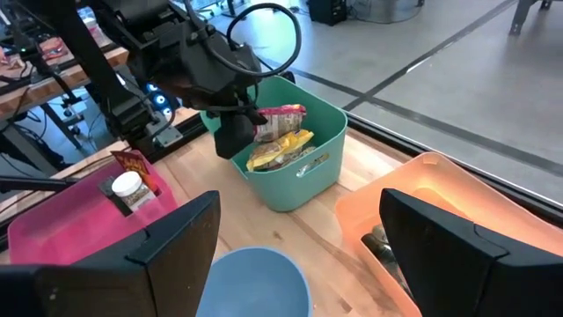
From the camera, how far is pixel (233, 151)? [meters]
approx. 0.394m
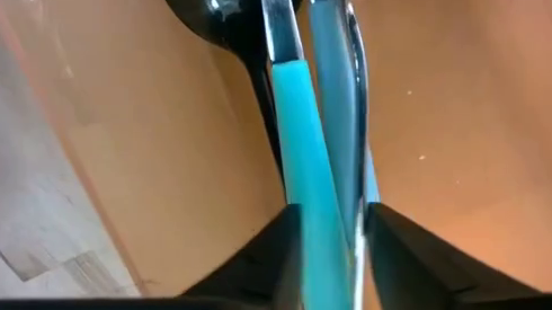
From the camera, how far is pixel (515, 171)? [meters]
approx. 0.122m
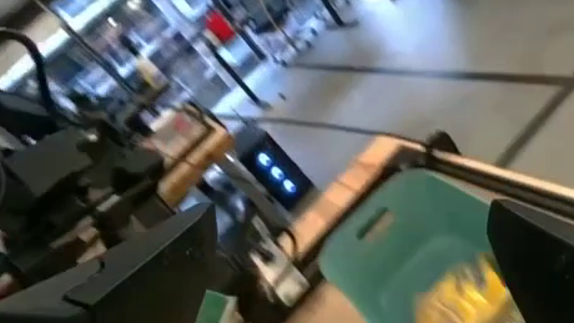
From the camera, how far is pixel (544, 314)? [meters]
approx. 0.082m
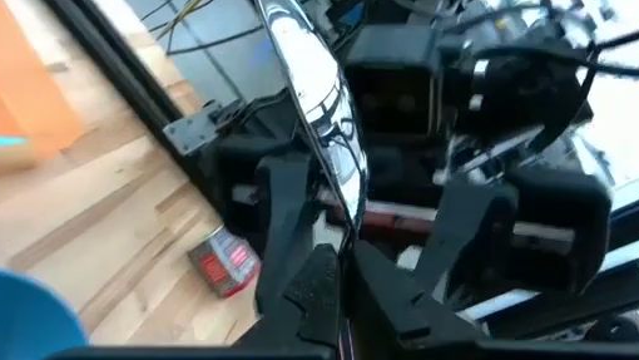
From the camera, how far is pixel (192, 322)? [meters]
approx. 0.465m
